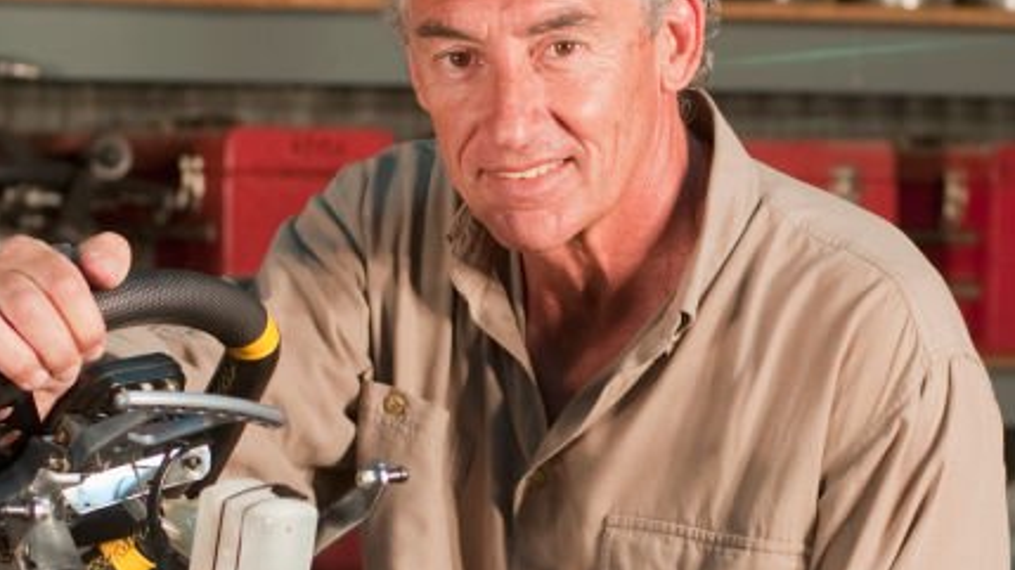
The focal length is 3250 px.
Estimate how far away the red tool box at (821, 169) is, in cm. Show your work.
Endpoints: (747, 140), (899, 209)
Physical size ≈ 26.2 cm
Size in the image = √((899 - 747)² + (209 - 140)²) = 167 px
Depth = focal length × physical size / size in the image = 3250 × 26.2 / 167 = 509.9 cm
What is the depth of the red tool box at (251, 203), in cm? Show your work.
Endpoints: (130, 140), (395, 140)
Physical size ≈ 37.6 cm
Size in the image = 395 - 130 = 265 px
Depth = focal length × physical size / size in the image = 3250 × 37.6 / 265 = 461.1 cm
